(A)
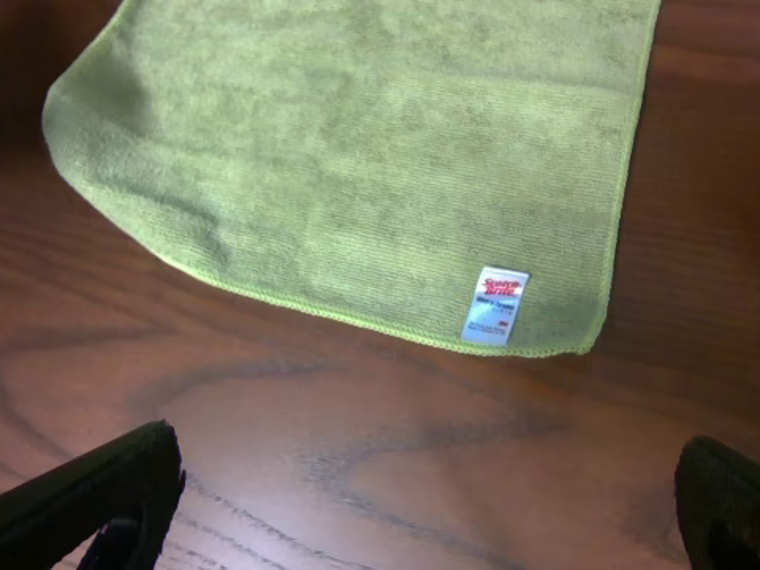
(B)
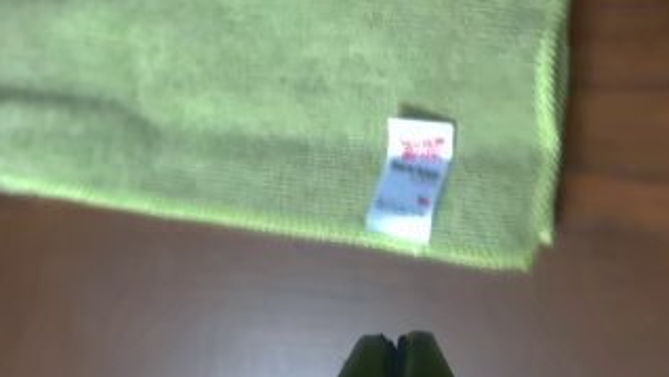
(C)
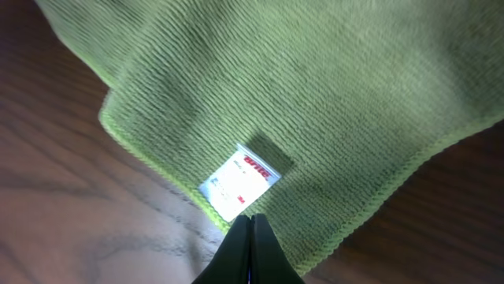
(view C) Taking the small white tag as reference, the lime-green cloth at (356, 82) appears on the right side in the photo.
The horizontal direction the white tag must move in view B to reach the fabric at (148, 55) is left.
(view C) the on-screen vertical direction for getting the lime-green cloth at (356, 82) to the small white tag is down
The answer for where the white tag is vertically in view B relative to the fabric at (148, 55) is down.
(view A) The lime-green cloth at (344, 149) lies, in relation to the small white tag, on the left side of it in the image.
